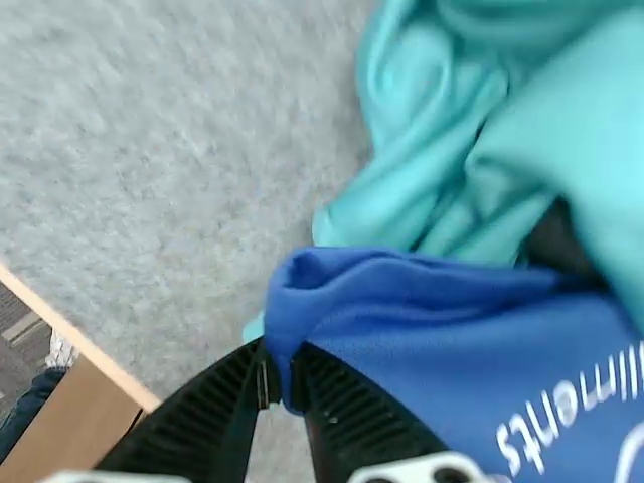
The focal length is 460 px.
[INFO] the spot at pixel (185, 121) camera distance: 6.1 inches
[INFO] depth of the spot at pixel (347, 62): 5.9 inches
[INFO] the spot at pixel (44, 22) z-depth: 5.6 inches
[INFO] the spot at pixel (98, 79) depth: 5.9 inches
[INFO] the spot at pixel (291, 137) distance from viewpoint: 6.3 inches
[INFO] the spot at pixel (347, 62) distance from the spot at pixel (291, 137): 1.2 inches
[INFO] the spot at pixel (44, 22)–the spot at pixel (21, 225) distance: 2.9 inches
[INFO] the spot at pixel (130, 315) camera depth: 7.5 inches
